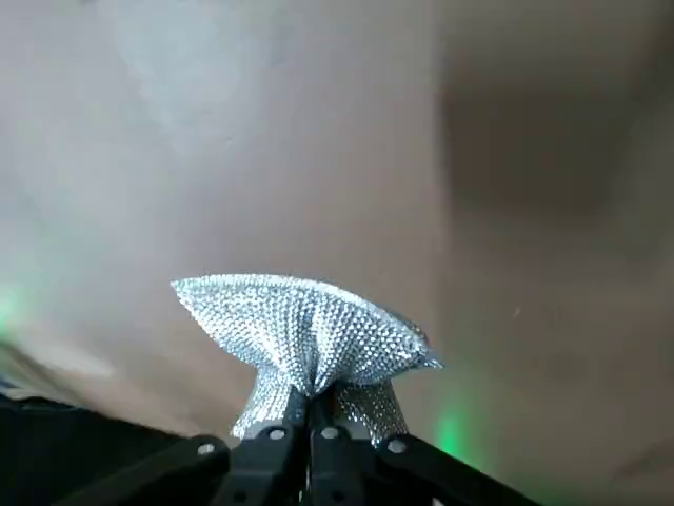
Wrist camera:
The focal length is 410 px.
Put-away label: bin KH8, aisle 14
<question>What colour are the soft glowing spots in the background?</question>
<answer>The glowing spots are green.</answer>
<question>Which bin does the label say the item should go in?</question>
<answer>The label says it should go in bin KH8.</answer>
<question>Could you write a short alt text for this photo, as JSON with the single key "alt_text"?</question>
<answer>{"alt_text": "A gripper pinching a sparkly silver piece of cloth in front of a plain, blurry background"}</answer>
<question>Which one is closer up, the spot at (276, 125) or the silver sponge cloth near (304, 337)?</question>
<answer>silver sponge cloth near (304, 337)</answer>
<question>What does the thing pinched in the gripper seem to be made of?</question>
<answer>It seems to be made of a shiny, textured fabric.</answer>
